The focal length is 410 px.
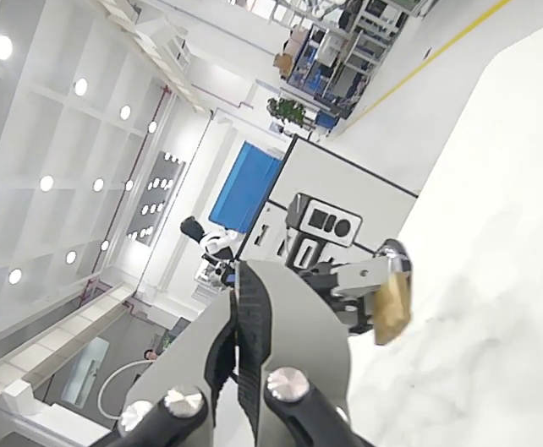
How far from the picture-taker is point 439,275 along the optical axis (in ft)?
1.589

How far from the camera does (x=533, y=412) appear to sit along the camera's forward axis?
0.887 feet

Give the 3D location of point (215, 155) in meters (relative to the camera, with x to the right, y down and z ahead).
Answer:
(-0.967, -1.192, 7.274)

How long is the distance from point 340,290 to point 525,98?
0.328m

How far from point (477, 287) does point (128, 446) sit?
0.398 m

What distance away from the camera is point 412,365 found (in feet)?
1.431

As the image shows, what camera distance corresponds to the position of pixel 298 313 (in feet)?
0.375

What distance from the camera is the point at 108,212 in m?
7.103

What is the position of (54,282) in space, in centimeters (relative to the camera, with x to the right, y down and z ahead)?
(-358.2, 92.9, 629.3)

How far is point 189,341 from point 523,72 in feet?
1.820

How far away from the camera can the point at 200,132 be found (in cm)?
742.2

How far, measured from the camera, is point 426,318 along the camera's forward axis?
18.16 inches

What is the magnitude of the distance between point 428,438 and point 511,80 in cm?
42.7

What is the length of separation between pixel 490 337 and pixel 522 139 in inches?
8.70

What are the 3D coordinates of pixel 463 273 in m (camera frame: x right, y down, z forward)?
(0.196, 0.052, 0.442)

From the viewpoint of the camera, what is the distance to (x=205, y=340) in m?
0.112

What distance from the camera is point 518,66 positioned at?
54.4cm
